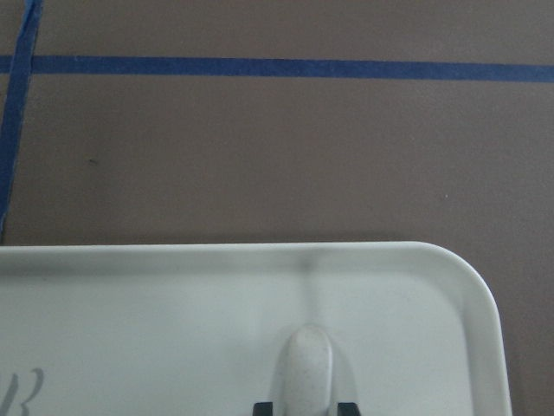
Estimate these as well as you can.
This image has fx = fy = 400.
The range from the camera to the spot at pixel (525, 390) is 17 cm.
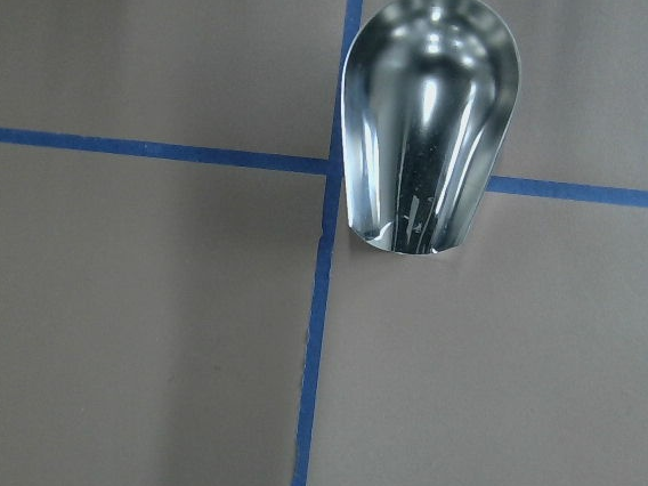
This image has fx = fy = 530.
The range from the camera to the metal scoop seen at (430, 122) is 30 cm.
